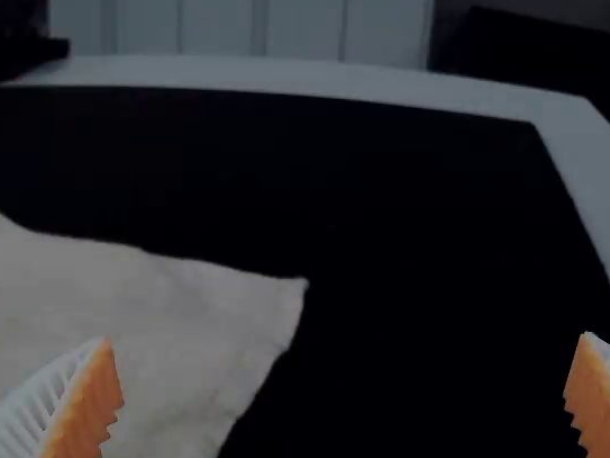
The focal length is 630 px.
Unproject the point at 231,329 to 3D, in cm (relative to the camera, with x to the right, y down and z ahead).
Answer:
(-4.9, 6.6, 40.7)

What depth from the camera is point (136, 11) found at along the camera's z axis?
11.894 feet

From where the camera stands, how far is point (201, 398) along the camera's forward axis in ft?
1.142

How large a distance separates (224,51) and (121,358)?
355.6 cm

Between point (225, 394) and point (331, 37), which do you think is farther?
point (331, 37)

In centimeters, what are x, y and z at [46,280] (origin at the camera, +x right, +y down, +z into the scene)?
(-20.2, 3.8, 44.3)

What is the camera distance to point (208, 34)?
3653 mm

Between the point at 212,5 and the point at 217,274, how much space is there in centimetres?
342.2

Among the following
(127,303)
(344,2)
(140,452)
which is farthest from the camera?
(344,2)

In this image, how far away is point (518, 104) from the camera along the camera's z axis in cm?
96.5

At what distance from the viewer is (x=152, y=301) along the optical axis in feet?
1.403

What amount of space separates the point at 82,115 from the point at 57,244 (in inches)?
13.80

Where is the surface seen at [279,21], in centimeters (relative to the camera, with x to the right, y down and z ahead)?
(-16.5, -124.3, 353.7)

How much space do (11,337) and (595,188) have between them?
651 millimetres

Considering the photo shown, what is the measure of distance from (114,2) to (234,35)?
871 millimetres

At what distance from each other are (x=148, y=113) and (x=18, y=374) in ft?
1.640

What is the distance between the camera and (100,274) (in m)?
0.450

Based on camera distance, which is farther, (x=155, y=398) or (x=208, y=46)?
(x=208, y=46)

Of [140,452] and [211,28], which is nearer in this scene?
[140,452]

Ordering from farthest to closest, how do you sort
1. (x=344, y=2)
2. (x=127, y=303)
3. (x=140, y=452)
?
(x=344, y=2) > (x=127, y=303) > (x=140, y=452)

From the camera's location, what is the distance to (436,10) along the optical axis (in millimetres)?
3800

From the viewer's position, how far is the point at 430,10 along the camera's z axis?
10.890ft

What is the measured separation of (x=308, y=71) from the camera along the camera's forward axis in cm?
104.4
